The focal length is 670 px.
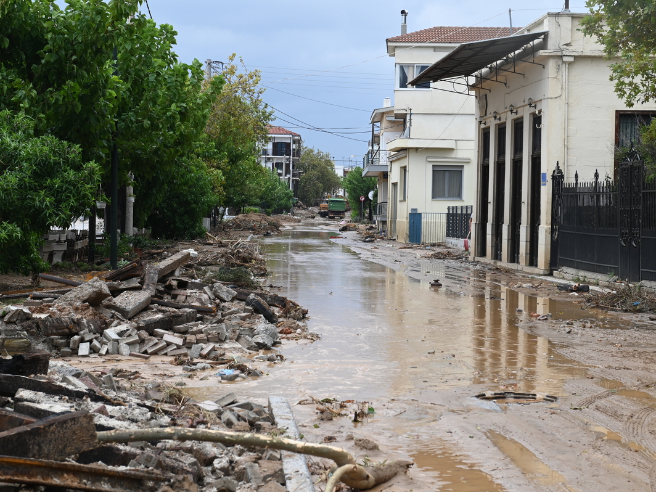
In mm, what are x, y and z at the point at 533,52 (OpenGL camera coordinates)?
(6053, 5710, -19916)

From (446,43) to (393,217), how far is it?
11.1 meters

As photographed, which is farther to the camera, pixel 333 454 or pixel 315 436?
pixel 315 436

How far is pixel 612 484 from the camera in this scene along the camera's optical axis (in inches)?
171

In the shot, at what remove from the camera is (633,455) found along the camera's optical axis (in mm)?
4889

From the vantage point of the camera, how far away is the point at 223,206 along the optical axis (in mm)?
45327

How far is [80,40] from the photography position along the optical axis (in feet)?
40.1

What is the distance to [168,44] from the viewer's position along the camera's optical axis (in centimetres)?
1743

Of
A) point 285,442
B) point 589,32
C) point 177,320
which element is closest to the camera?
point 285,442

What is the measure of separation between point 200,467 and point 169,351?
4287mm

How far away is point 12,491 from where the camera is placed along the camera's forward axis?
342 centimetres

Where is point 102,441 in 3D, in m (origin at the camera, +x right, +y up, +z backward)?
(-1.36, -1.19, -4.05)

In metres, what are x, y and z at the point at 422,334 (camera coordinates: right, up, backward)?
(1.40, -1.32, -10.04)

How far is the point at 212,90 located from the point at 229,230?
88.2 ft

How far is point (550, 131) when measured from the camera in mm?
19437

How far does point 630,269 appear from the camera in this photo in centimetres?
1535

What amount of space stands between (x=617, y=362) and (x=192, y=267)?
9776 mm

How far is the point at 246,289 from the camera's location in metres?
13.1

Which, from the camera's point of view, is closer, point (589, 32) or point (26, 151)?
point (26, 151)

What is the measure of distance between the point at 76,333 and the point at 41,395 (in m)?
3.47

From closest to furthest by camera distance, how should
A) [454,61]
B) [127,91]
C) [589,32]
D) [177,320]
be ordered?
[177,320]
[589,32]
[127,91]
[454,61]

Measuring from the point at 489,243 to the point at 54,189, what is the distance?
1709cm

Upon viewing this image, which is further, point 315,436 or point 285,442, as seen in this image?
point 315,436
